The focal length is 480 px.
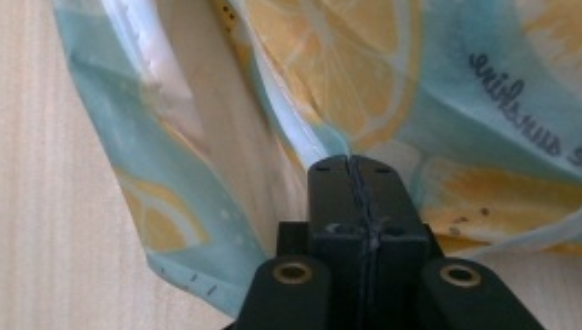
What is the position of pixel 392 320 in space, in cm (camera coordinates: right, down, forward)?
(1.6, 2.5, 7.6)

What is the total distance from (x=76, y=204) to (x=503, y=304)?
0.320 ft

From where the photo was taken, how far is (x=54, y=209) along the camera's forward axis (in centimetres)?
11.8

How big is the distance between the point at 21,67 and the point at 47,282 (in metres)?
0.057

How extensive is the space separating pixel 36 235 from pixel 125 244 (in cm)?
2.2

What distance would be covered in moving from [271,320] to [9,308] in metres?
0.083

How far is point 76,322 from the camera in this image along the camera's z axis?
11.1cm

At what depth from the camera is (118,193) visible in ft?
0.386

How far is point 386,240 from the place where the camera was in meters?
0.073

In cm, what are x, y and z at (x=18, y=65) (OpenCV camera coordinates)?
(-7.2, -2.6, 12.8)

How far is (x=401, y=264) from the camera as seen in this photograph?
0.241 ft

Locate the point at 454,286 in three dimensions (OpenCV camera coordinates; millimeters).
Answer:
(22, 17, 66)

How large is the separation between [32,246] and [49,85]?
0.136 feet

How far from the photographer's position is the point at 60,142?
0.400 feet

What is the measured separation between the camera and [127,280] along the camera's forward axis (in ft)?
0.370

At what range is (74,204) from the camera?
0.118 meters

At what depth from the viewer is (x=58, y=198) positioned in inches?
4.67
